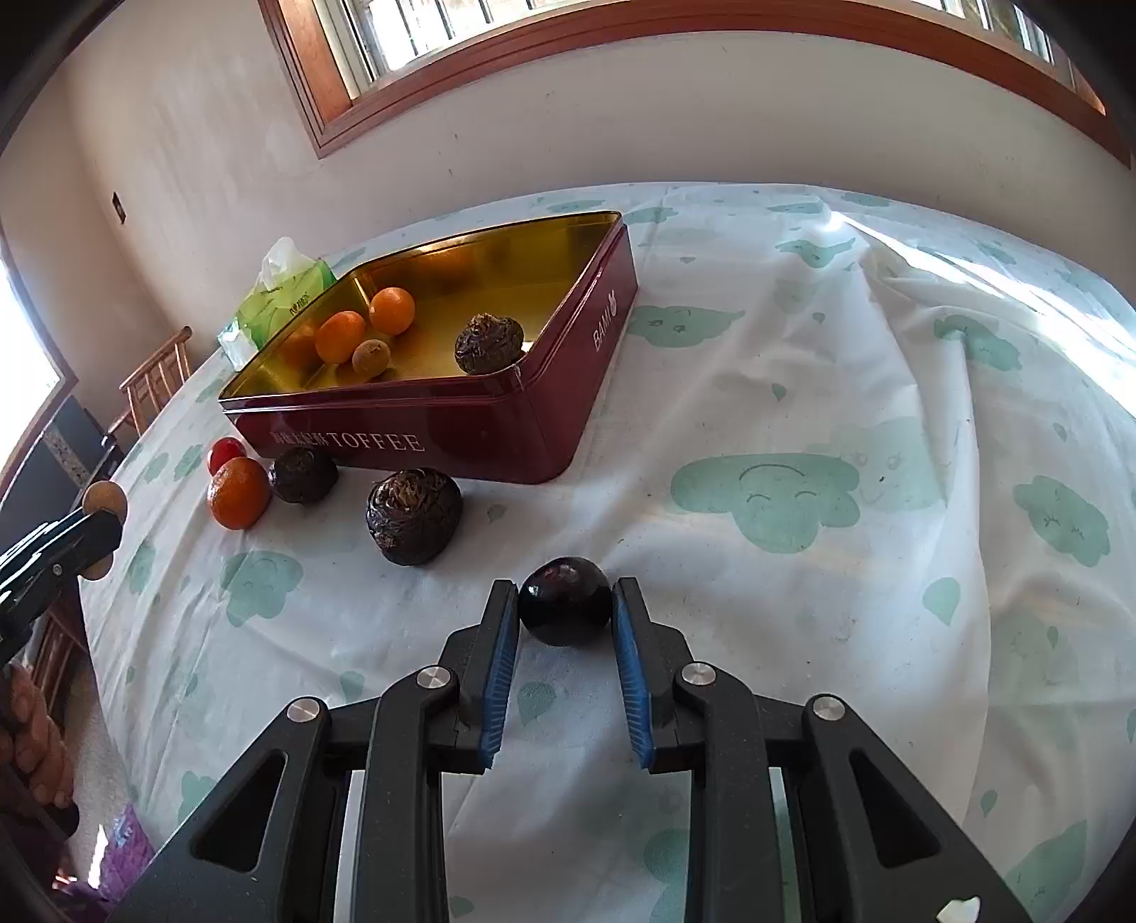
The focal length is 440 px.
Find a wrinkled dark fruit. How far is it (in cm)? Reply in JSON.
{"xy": [412, 508], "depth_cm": 14.5}
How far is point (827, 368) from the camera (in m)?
0.168
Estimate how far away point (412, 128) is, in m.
0.564
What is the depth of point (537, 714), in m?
0.110
